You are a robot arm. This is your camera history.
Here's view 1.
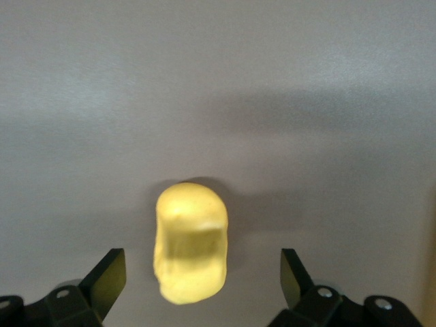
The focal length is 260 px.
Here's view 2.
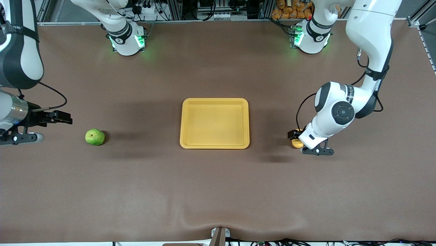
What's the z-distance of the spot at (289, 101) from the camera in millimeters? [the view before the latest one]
The distance between the camera and the spot at (289, 101) comes out to 200mm.
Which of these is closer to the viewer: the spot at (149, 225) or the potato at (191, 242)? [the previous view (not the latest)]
Between the spot at (149, 225) and the potato at (191, 242), the lens is nearest to the potato at (191, 242).
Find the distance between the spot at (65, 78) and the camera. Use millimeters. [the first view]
Measured from the camera, the spot at (65, 78) is 193mm away.
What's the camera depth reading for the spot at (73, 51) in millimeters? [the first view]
Looking through the camera, the spot at (73, 51) is about 189mm away.
